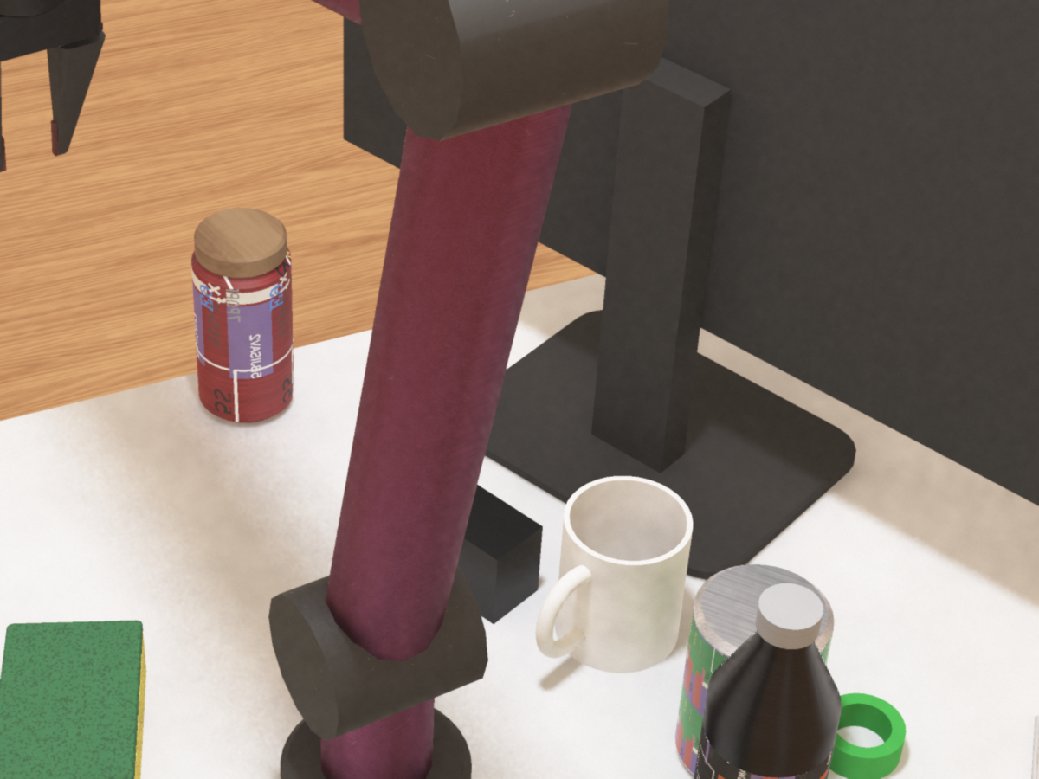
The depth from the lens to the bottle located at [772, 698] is 1.05 meters.
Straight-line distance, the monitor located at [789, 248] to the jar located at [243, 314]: 0.34 meters.
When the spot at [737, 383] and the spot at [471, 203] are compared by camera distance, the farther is the spot at [737, 383].
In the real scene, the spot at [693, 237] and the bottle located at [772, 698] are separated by 0.33 meters, point to point.
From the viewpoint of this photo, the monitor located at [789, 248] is 1.27 meters away.
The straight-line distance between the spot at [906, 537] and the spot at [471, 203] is 0.63 meters.
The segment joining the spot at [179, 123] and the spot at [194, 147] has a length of 0.06 meters.
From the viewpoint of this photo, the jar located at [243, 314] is 1.37 meters away.
